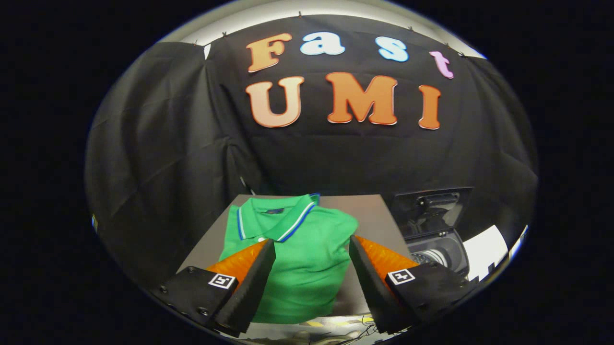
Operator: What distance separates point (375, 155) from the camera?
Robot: 827 mm
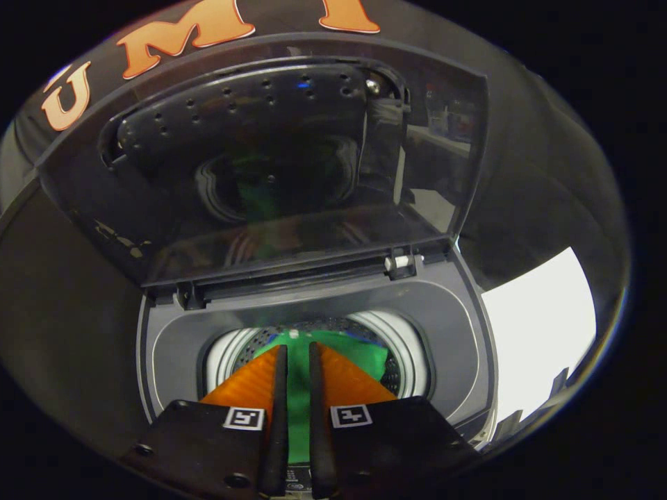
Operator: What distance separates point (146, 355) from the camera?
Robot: 171 mm
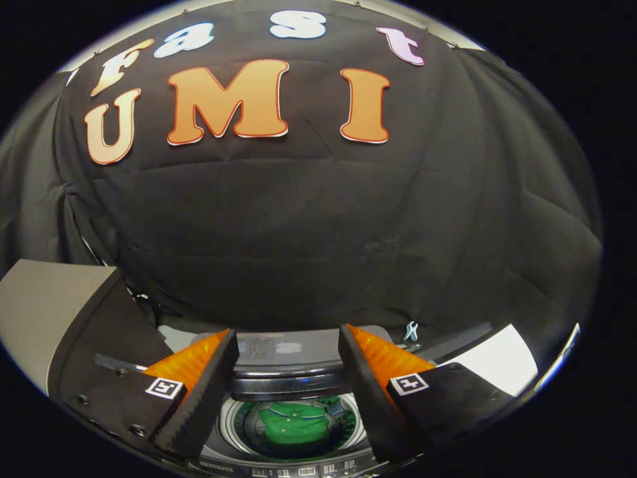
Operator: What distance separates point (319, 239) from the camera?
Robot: 823 mm
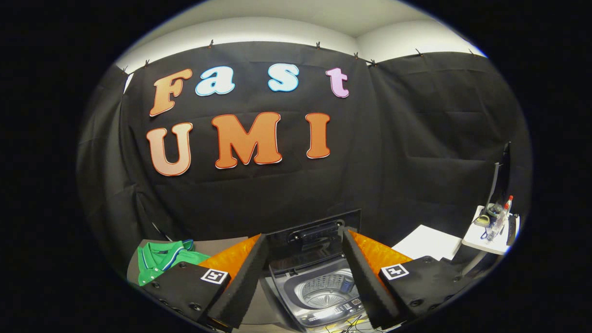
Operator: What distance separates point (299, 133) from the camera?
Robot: 967 mm
